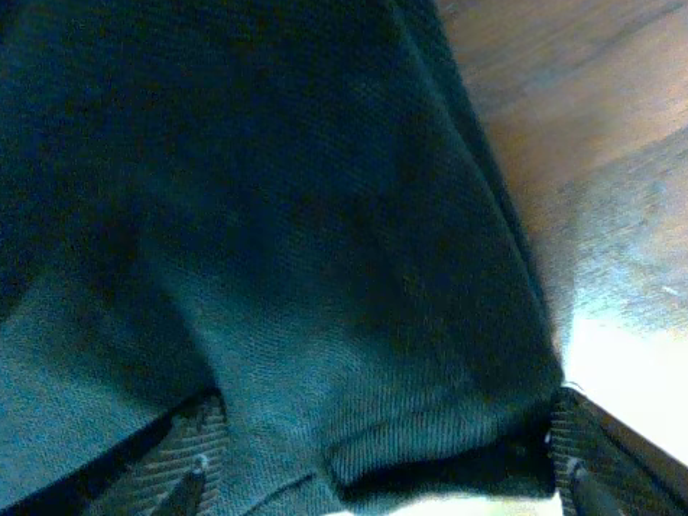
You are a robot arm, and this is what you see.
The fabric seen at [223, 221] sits 5 centimetres from the gripper's fingertips.
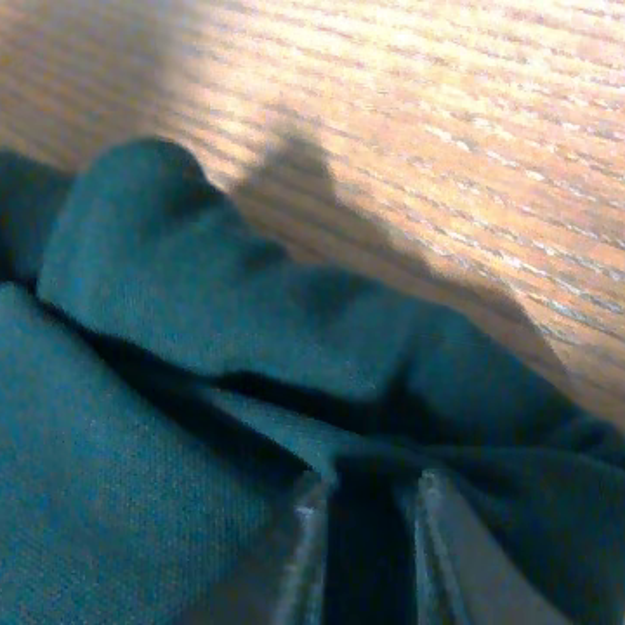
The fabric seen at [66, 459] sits 6 centimetres from the gripper's fingertips.
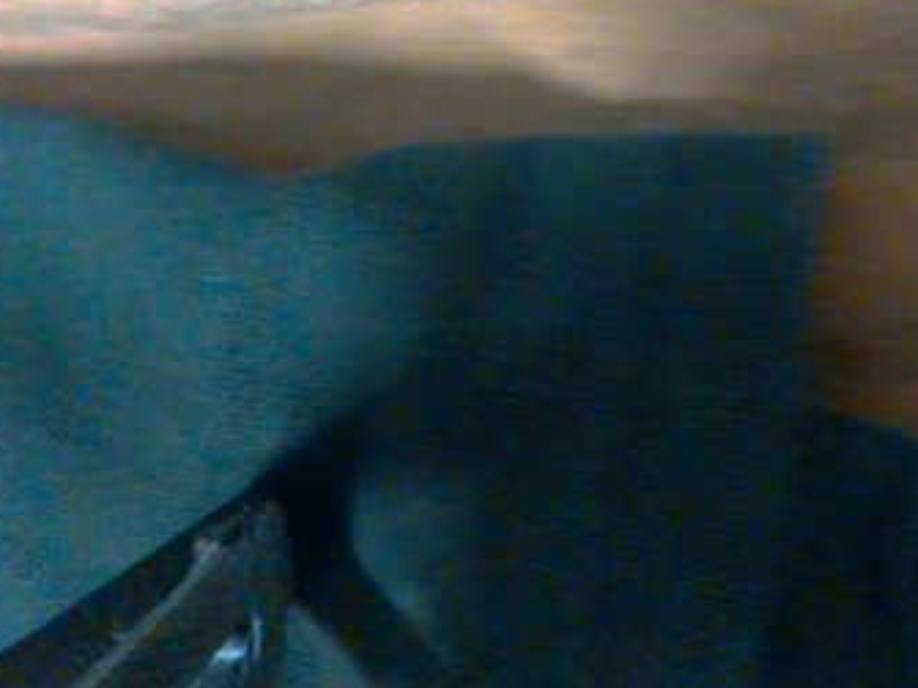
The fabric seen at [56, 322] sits 8 centimetres from the gripper's fingertips.
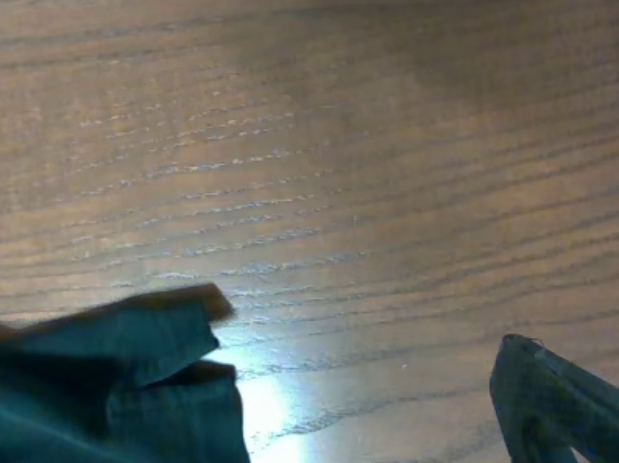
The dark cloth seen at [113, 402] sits 14 centimetres from the gripper's fingertips.
